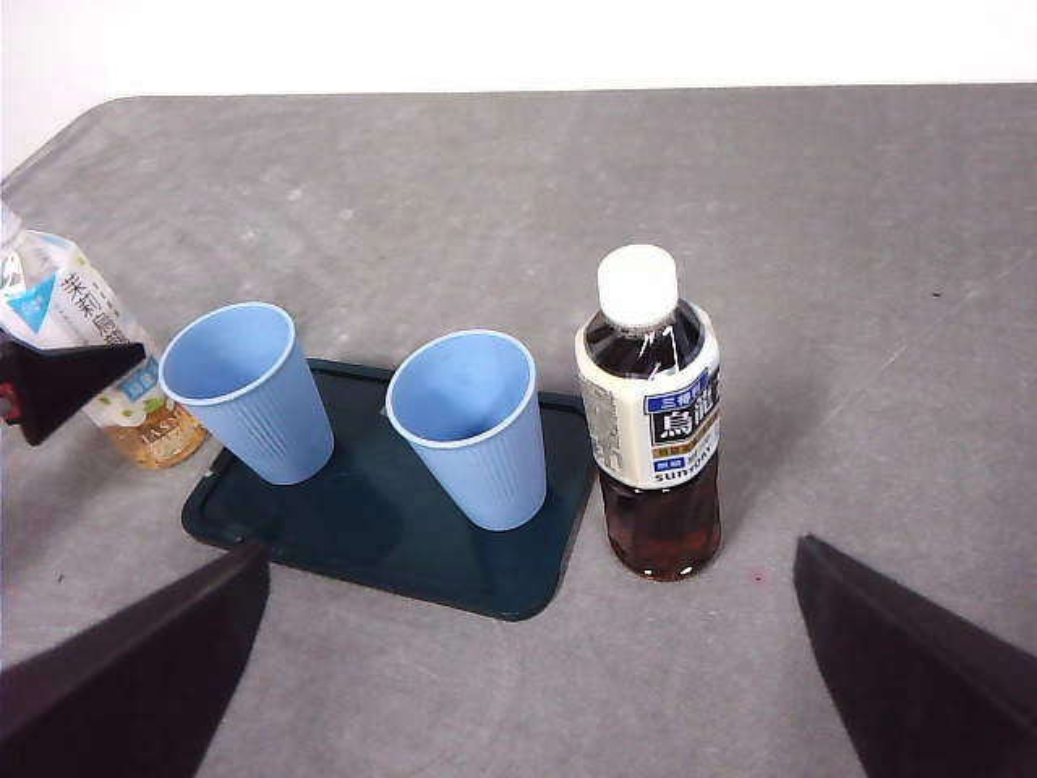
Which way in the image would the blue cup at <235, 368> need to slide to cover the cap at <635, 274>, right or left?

right

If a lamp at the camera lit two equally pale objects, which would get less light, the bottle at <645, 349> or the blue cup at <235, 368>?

the blue cup

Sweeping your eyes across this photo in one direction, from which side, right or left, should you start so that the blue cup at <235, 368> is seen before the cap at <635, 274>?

left

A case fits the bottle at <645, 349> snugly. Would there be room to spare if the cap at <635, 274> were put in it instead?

yes

